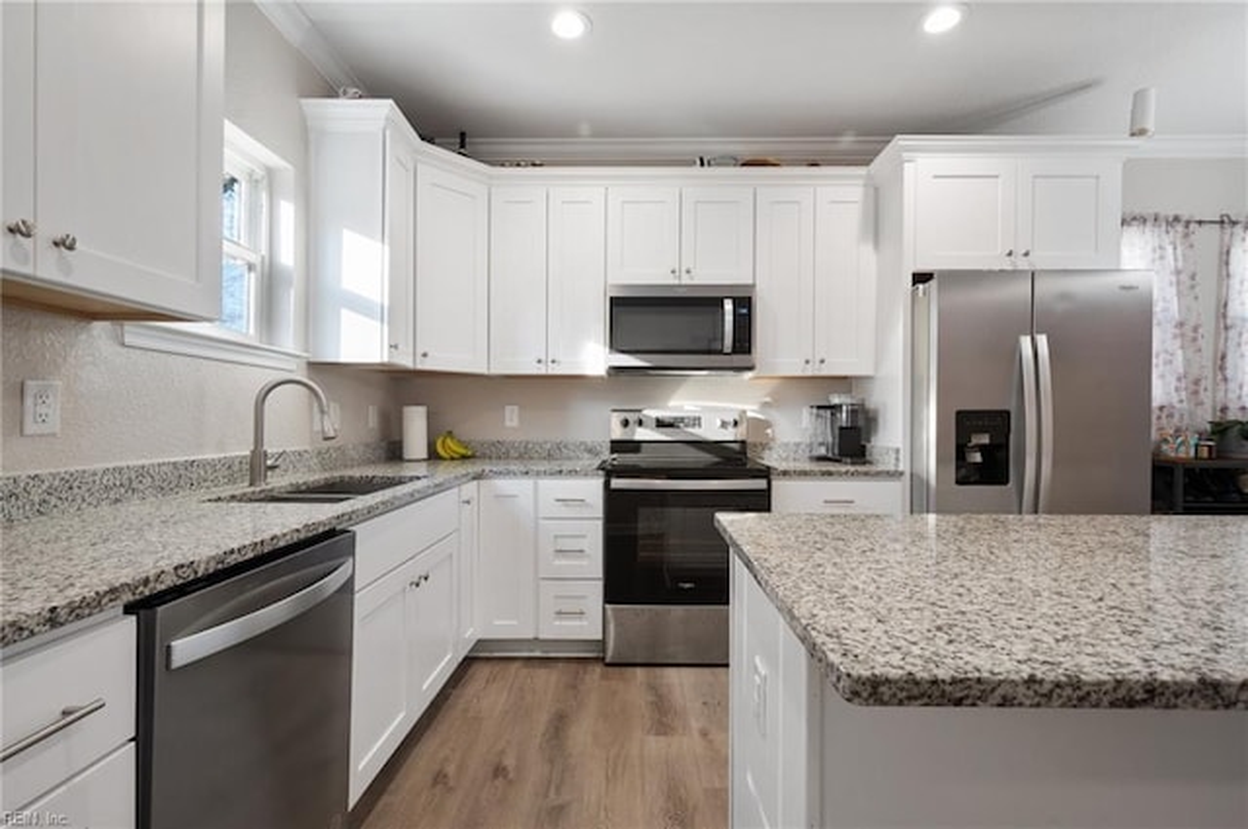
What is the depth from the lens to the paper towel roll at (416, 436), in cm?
302.3
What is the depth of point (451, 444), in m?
3.14
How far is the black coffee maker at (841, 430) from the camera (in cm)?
298.2
